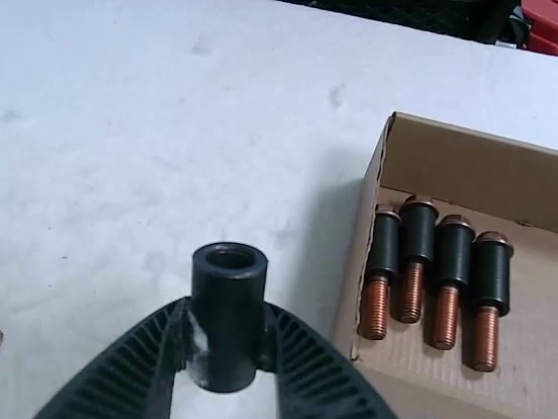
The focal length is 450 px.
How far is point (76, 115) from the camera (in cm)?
29.6
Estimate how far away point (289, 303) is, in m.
0.22
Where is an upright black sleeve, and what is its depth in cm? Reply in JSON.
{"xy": [229, 271], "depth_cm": 11.6}
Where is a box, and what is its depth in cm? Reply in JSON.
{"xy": [477, 167], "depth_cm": 24.4}
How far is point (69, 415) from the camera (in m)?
0.09
